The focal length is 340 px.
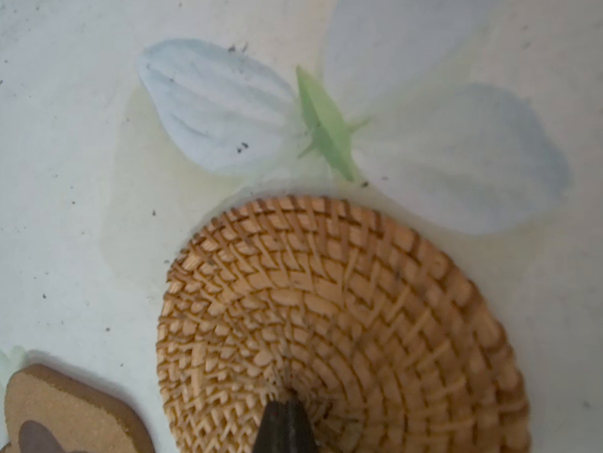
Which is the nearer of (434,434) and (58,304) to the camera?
(434,434)

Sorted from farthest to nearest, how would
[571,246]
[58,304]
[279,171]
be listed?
[58,304], [279,171], [571,246]

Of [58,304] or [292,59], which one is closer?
[292,59]

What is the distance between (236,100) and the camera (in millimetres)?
98

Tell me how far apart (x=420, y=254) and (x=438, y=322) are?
1.5 cm

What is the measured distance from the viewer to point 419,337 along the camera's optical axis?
0.267ft

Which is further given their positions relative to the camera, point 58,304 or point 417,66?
point 58,304

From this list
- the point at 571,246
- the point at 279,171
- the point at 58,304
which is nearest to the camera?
the point at 571,246

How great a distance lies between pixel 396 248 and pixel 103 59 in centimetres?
11.5

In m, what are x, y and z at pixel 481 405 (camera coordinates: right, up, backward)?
(0.040, -0.038, -0.079)

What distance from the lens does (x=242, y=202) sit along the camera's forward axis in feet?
0.33

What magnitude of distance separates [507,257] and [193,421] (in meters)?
0.10

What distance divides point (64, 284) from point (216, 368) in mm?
82

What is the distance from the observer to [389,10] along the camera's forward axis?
0.08 m

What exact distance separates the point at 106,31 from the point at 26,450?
6.90 inches

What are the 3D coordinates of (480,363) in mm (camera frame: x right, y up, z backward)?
(40, -29, -79)

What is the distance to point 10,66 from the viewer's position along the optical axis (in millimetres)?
135

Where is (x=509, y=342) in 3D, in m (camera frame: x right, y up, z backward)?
(0.047, -0.025, -0.080)

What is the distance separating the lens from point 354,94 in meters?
0.09

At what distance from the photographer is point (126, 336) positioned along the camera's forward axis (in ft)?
0.41

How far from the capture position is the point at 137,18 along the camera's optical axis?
10.8 cm

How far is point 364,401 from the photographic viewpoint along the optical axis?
8.8 cm

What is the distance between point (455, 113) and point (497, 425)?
0.07 meters
